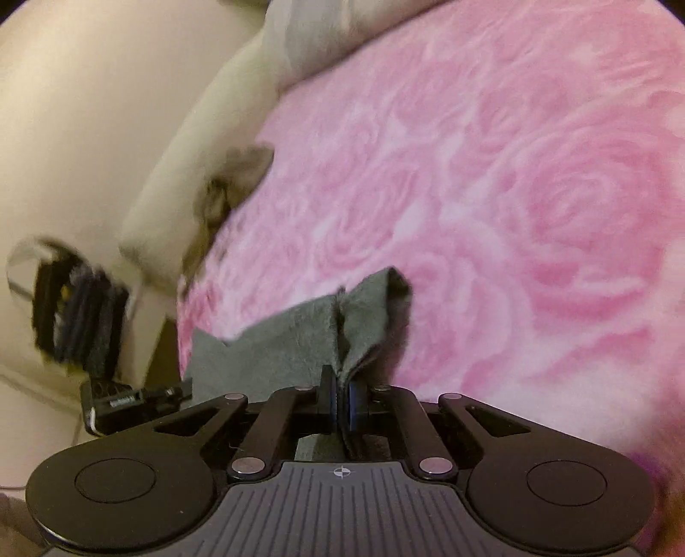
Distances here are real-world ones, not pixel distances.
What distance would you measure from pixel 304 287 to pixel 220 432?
20.1 centimetres

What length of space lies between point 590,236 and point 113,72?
162.1 centimetres

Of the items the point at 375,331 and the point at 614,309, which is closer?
the point at 614,309

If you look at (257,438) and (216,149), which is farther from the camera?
(216,149)

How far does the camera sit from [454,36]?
26.5 cm

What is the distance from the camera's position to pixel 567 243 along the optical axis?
0.111 m

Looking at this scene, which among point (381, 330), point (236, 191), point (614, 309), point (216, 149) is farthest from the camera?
point (216, 149)

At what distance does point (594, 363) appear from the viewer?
8.3 cm

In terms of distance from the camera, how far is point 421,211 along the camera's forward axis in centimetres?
19.8

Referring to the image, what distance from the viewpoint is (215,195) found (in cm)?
66.4

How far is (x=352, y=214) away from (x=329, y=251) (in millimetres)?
37

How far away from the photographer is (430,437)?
6.8 cm

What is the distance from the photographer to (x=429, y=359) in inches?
5.71

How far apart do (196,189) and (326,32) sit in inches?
28.05

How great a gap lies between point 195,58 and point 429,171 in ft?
4.536

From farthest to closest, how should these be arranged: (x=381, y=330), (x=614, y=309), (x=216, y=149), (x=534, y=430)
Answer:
1. (x=216, y=149)
2. (x=381, y=330)
3. (x=614, y=309)
4. (x=534, y=430)

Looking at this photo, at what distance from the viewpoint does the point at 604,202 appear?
100mm

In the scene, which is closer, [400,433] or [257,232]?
[400,433]

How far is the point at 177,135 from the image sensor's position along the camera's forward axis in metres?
0.979

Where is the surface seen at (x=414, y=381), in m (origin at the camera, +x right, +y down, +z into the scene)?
(0.035, 0.038, 0.146)

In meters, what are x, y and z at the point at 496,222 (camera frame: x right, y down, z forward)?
(0.080, -0.040, 0.147)

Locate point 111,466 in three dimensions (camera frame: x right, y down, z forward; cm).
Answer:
(-4.7, 3.4, 4.7)

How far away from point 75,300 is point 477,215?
43.80 inches
